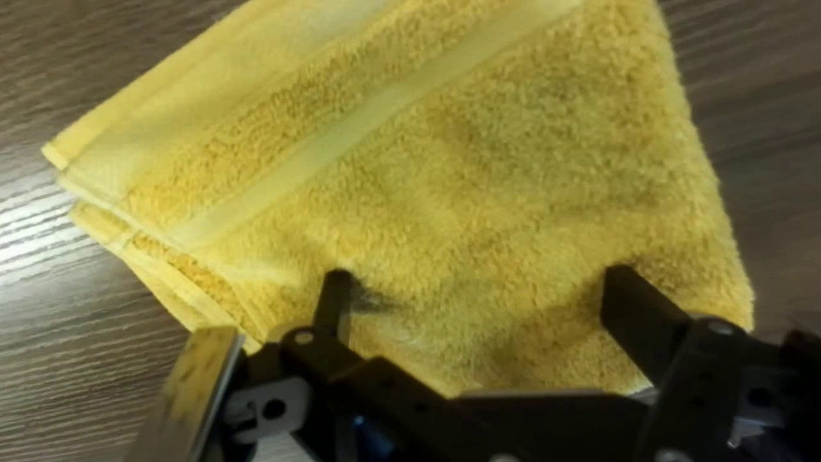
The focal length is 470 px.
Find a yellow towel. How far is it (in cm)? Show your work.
Position in the image: (443, 166)
Endpoints: (76, 197), (720, 197)
Size in the image = 720 - 76 = 644 px
Actual size ≈ 20.3 cm
Depth = focal length * actual size / size in the image = 470 * 20.3 / 644 = 14.8 cm
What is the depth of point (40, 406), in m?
0.215
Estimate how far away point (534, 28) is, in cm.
13.0
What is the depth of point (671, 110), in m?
0.137
